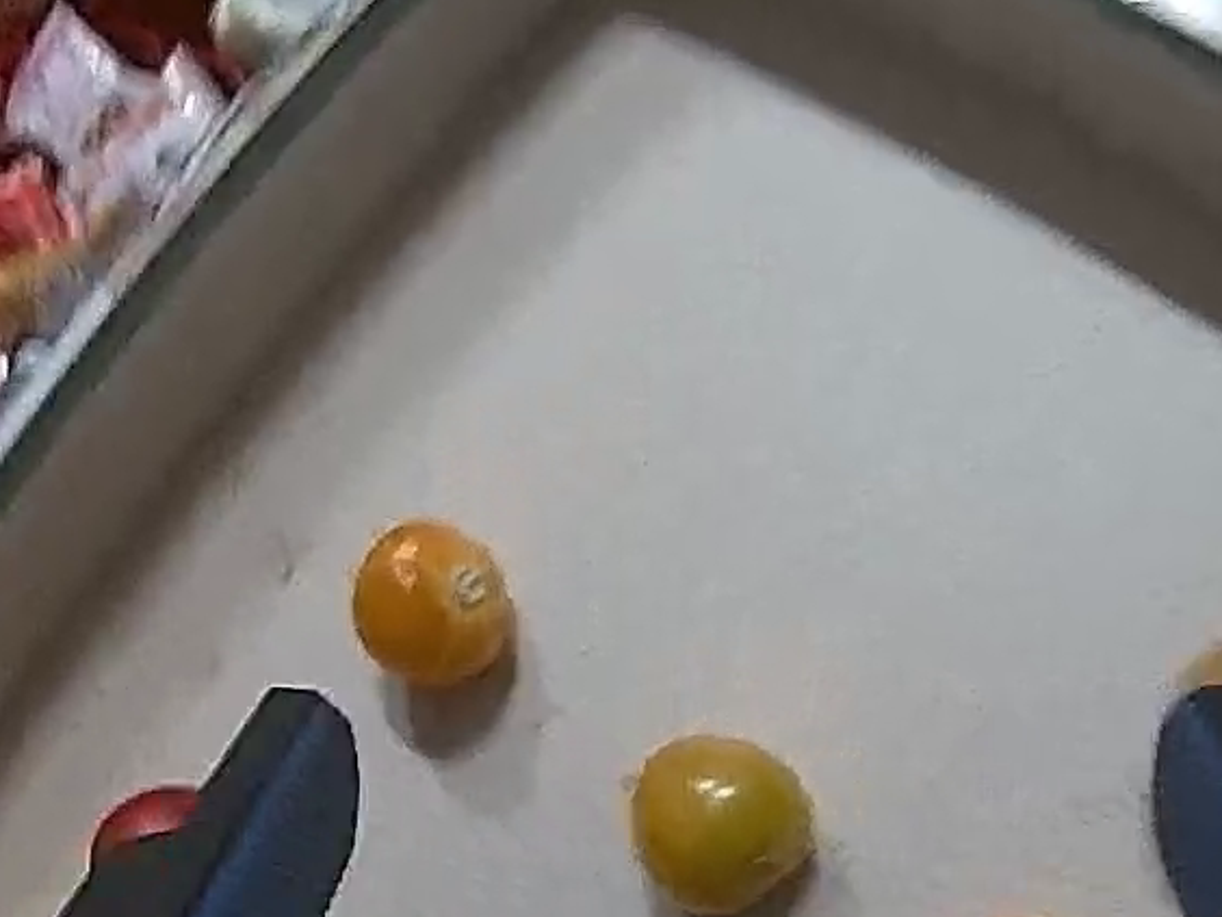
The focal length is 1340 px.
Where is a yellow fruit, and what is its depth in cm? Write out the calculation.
Position in the image: (718, 807)
Opposite edges: (661, 745), (771, 888)
Size in pixels = √((771 - 661)² + (888 - 745)²) = 180 px
Physical size ≈ 2.2 cm
Distance = focal length · physical size / size in pixels = 1340 · 2.2 / 180 = 16.4 cm
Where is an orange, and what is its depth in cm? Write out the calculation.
Position in the image: (430, 603)
Opposite edges: (391, 528), (467, 682)
Size in pixels = √((467 - 391)² + (682 - 528)²) = 172 px
Physical size ≈ 2.3 cm
Distance = focal length · physical size / size in pixels = 1340 · 2.3 / 172 = 17.9 cm
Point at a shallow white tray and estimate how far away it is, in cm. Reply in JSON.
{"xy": [887, 347], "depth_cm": 18.7}
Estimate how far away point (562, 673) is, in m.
0.181
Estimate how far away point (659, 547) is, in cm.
18.4
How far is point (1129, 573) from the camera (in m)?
0.167
